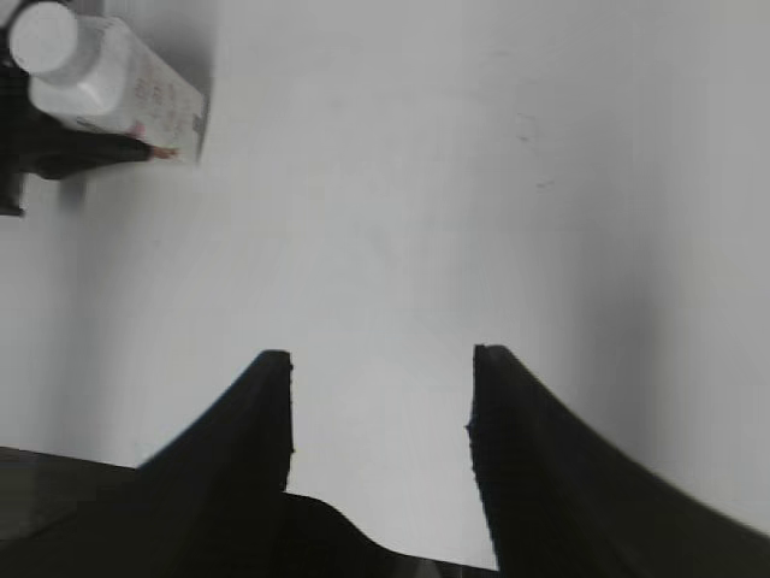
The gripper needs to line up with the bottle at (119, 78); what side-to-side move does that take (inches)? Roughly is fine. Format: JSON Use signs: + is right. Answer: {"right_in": -5}
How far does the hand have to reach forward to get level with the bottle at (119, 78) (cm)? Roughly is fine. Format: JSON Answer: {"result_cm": 24}
